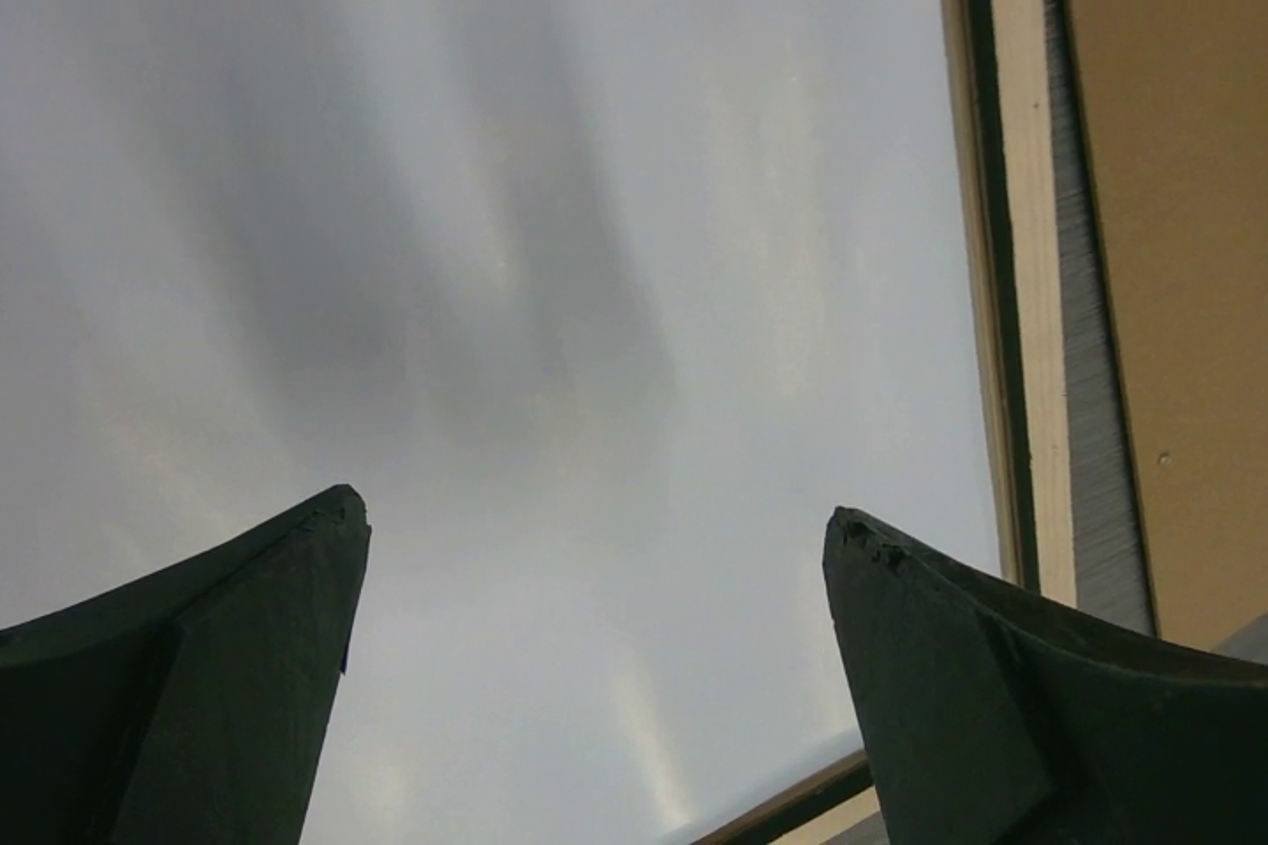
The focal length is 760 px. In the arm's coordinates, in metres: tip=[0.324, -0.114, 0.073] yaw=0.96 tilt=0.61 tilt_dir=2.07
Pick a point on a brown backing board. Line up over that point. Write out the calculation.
Brown backing board: at (1217, 80)
Going straight down, the gripper lands at: (533, 423)
Offset right in the image ≈ 0.216 m
Offset up in the image ≈ 0.091 m
Image right, in the arm's axes = (cos(yaw), sin(yaw)) = (cos(0.96), sin(0.96)) = (0.574, 0.819)
Image up, in the arm's axes = (-sin(yaw), cos(yaw)) = (-0.819, 0.574)
Move = offset right × image right + offset up × image up = 0.216 × (0.574, 0.819) + 0.091 × (-0.819, 0.574) = (0.049, 0.229) m
New position = tip + move = (0.324, -0.114) + (0.049, 0.229) = (0.373, 0.115) m
Length of the move = √(0.049² + 0.229²) = 0.234 m
Lined up already (within 0.02 m)? 0.234 ≥ 0.02, so no
